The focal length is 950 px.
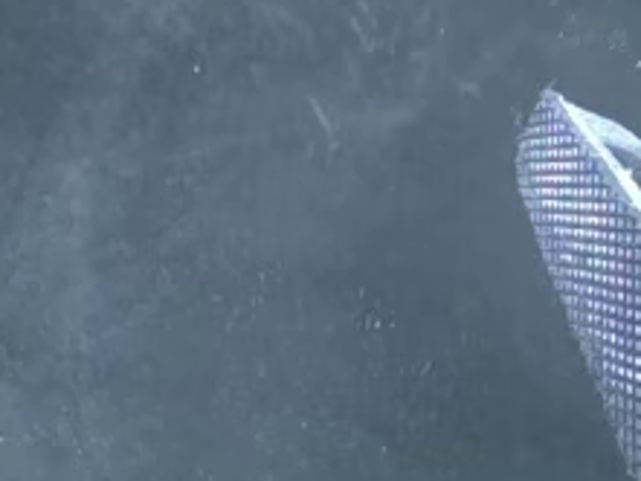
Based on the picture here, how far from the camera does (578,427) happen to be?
0.330m

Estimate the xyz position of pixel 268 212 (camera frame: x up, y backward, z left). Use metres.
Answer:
(0.010, -0.326, 0.019)

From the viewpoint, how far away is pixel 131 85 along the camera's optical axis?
32.7cm

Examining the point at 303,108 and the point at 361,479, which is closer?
the point at 361,479

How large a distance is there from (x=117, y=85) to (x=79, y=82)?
13 millimetres

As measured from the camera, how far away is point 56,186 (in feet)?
1.020

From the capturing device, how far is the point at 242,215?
12.75 inches

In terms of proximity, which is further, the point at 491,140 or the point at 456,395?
the point at 491,140

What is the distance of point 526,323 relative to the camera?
13.24 inches

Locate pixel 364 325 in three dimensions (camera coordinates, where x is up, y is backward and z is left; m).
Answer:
(-0.028, -0.323, -0.013)

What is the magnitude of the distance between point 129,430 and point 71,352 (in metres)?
0.031

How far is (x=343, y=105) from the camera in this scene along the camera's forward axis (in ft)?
1.127

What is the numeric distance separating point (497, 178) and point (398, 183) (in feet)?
0.115

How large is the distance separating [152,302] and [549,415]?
13.2cm

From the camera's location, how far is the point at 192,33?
0.338 m

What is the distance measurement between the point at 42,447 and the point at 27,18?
151mm

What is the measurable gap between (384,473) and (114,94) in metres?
0.154

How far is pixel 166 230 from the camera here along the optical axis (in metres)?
0.316

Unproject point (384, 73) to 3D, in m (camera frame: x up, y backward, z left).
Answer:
(0.061, -0.351, -0.022)

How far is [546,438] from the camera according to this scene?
326 millimetres
